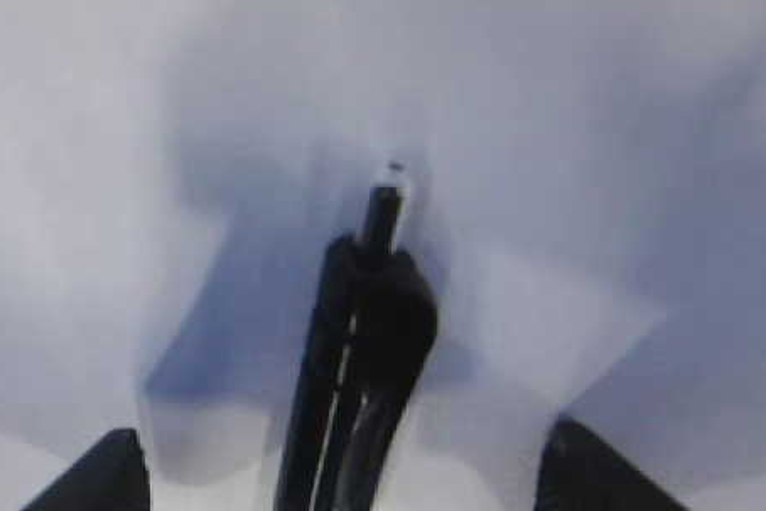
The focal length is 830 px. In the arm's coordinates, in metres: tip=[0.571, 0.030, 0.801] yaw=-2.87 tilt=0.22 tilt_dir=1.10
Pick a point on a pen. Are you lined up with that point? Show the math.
Pen: at (339, 441)
Spot straight below the gripper: (337, 449)
Offset right in the image: about 0.000 m
Offset up in the image: about 0.008 m
Image right, in the arm's axes = (cos(yaw), sin(yaw)) = (cos(-2.87), sin(-2.87)) = (-0.963, -0.268)
Image up, in the arm's axes = (-sin(yaw), cos(yaw)) = (0.268, -0.963)
Move = offset right * image right + offset up * image up = 0.000 * (-0.963, -0.268) + 0.008 * (0.268, -0.963) = (0.002, -0.008) m
Goal = tip + move = (0.571, 0.030) + (0.002, -0.008) = (0.573, 0.022) m
Distance to move = sqrt(0.002^2 + (-0.008)^2) = 0.008 m
Lined up (within 0.02 m)? 0.008 < 0.02, so yes
